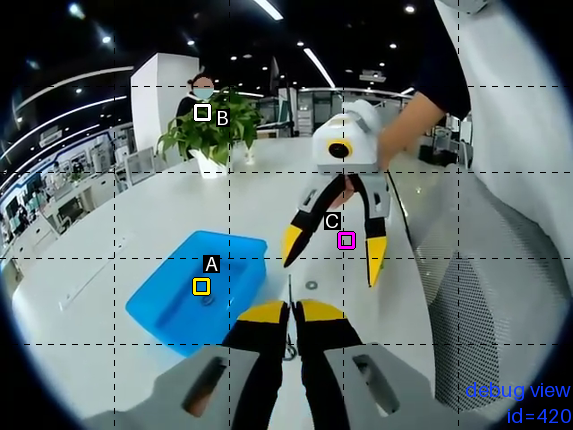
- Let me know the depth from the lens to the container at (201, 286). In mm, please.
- 232 mm.
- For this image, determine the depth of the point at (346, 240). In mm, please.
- 313 mm.
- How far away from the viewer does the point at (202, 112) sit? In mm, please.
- 528 mm.
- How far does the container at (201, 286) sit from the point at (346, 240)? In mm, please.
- 241 mm.
